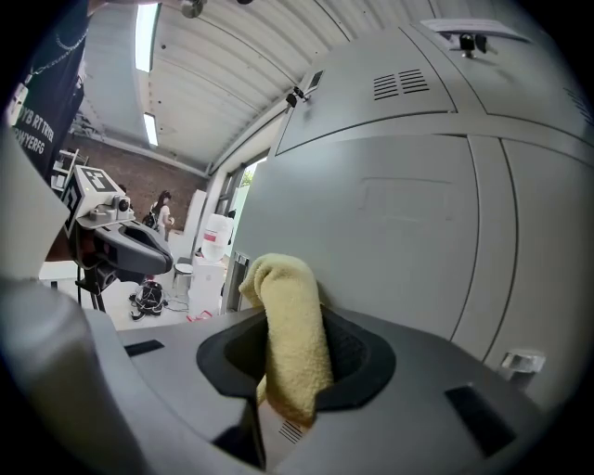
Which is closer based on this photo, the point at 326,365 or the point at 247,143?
the point at 326,365

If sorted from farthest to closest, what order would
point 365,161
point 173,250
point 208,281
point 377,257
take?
1. point 173,250
2. point 208,281
3. point 365,161
4. point 377,257

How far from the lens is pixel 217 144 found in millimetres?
2577

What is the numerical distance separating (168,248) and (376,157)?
0.258m

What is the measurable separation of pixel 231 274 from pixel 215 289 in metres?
1.463

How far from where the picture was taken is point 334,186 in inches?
4.87

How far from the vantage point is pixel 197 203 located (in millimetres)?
2981

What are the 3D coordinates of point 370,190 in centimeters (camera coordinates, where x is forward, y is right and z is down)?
(10.1, 5.7, -3.6)

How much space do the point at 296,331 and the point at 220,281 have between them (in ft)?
5.189

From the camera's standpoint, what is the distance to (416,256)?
0.072 metres

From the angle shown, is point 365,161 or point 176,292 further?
point 176,292

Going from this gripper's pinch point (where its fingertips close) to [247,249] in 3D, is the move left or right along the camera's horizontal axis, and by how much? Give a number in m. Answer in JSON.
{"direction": "left", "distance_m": 0.063}

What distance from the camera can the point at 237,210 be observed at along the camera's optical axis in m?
2.499

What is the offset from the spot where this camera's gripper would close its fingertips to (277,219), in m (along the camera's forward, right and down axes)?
(0.057, -0.018, -0.073)

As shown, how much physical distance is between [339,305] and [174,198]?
5.134m

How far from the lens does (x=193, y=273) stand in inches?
49.24

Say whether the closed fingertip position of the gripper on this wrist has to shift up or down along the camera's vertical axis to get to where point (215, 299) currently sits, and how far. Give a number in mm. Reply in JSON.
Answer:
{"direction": "down", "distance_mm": 641}

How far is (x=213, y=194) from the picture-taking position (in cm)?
325.8

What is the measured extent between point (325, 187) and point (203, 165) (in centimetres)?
503.9

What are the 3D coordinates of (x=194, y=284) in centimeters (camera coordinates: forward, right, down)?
(118.2, -105.2, 49.0)

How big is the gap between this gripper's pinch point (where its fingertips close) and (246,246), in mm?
111

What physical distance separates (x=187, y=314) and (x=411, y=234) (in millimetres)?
2289

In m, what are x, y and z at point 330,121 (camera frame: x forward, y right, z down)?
(0.158, 0.044, -0.156)

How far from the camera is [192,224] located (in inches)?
117.14

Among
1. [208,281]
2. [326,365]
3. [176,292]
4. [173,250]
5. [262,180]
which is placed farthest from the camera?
[173,250]

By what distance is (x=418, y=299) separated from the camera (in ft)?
0.216
